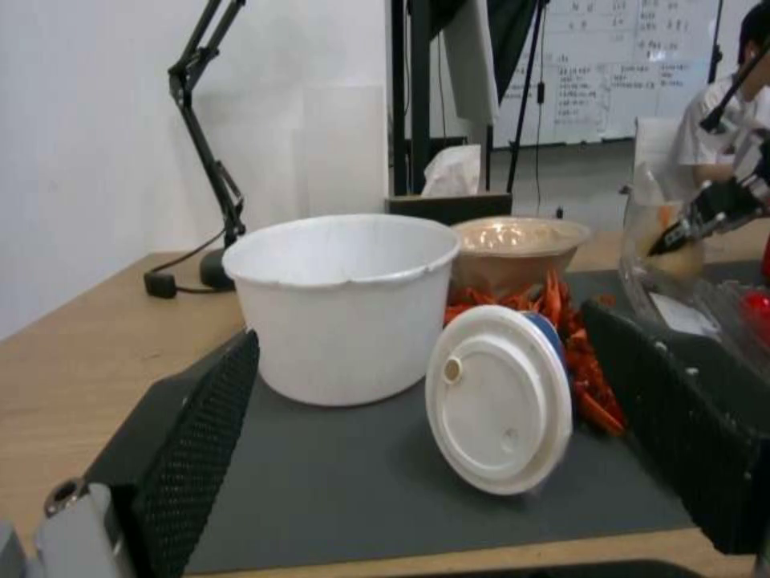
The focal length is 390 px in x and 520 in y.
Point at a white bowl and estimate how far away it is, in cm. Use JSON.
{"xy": [343, 294], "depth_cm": 28.5}
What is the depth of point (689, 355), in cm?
8.4
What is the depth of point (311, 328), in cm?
29.8
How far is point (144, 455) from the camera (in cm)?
7.0
